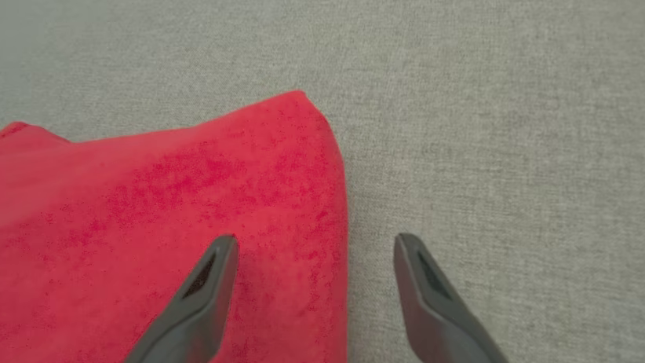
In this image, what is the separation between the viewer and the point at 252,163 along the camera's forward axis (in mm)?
128

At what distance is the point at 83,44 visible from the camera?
0.28m

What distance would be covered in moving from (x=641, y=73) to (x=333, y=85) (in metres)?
0.13

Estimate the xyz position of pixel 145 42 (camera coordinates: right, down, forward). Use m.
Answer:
(-0.123, -0.096, 0.260)

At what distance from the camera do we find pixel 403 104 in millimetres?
177

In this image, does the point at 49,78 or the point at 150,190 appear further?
the point at 49,78

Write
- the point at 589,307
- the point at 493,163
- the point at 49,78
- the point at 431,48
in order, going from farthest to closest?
the point at 49,78
the point at 431,48
the point at 493,163
the point at 589,307

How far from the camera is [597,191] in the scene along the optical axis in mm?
138

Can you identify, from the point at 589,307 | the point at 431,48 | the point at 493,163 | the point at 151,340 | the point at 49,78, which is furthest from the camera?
the point at 49,78

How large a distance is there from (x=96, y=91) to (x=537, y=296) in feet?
0.85

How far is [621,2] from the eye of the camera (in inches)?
7.40

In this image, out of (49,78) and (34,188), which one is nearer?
(34,188)

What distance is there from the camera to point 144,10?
28.9 centimetres

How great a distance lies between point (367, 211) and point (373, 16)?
126 millimetres

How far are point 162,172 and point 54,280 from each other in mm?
50

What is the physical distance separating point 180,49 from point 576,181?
22.6 cm

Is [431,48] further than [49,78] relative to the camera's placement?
No

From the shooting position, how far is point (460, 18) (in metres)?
0.20

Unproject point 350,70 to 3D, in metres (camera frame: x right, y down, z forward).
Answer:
(0.014, -0.057, 0.197)

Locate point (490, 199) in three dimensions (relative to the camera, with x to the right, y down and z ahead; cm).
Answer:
(6.1, 0.6, 14.4)

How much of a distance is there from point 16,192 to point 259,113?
10.3cm

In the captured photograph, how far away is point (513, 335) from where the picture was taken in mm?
121

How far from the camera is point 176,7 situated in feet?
0.92
